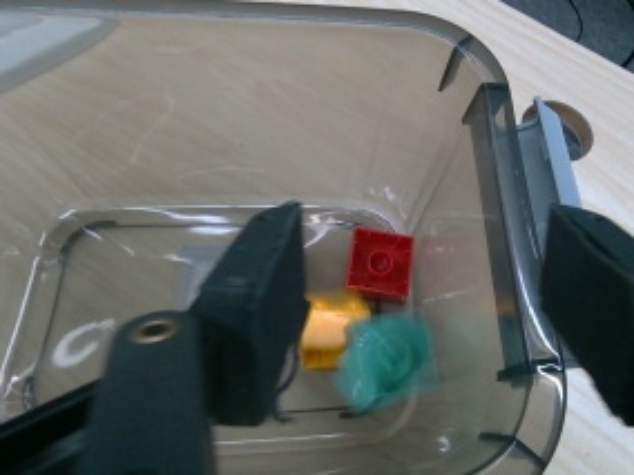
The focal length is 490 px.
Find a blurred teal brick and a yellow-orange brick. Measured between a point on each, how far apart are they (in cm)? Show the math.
Blurred teal brick: pixel (391, 362), depth ≈ 22.3 cm
Yellow-orange brick: pixel (329, 331), depth ≈ 22.0 cm
Difference in the image plane ≈ 3.2 cm
Depth difference = 22.3 - 22.0 = 0.3 cm
Distance = √(difference in the image plane² + depth difference²) = √(3.2² + 0.3²) = 3.2 cm
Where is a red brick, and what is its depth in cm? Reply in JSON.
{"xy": [380, 264], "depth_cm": 25.1}
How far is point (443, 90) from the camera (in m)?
0.192
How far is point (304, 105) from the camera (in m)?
0.214
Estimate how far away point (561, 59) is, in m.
0.359
